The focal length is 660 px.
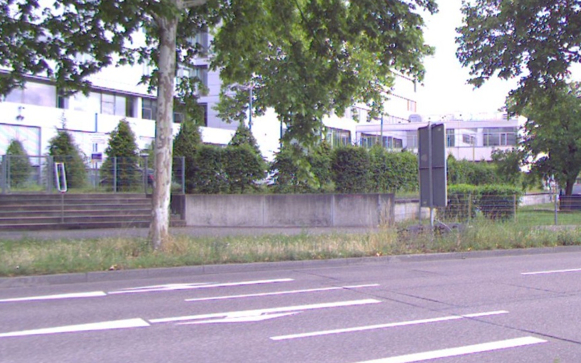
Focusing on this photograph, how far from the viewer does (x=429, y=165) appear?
3239 centimetres

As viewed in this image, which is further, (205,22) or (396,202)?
(396,202)

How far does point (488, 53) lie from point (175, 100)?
4767cm

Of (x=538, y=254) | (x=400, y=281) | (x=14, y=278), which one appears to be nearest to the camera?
(x=400, y=281)

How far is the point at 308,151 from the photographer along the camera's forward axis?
25.6 m

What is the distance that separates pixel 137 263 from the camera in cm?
1213

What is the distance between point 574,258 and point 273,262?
612 centimetres

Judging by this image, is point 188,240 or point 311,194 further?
point 311,194

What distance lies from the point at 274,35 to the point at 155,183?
10423 millimetres

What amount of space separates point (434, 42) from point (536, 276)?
7197mm

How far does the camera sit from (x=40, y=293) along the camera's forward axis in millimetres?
9953

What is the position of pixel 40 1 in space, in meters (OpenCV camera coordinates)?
(-5.11, -3.58, 14.25)

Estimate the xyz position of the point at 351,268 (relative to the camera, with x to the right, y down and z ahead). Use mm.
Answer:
(1156, 1545, 12169)

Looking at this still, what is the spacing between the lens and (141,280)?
37.3 ft

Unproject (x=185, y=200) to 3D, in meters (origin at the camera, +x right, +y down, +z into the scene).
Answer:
(-3.69, 0.64, 24.19)

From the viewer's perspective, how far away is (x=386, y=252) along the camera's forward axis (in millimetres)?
14041

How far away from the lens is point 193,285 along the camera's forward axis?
10.3 metres

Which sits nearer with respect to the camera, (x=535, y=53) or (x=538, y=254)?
(x=538, y=254)

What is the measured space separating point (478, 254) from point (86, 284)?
809 centimetres

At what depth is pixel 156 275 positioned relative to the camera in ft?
38.7

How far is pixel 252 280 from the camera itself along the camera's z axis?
10811mm

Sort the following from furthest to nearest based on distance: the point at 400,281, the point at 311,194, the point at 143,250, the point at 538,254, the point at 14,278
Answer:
1. the point at 311,194
2. the point at 538,254
3. the point at 143,250
4. the point at 14,278
5. the point at 400,281

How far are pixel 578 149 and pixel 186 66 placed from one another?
2891 cm
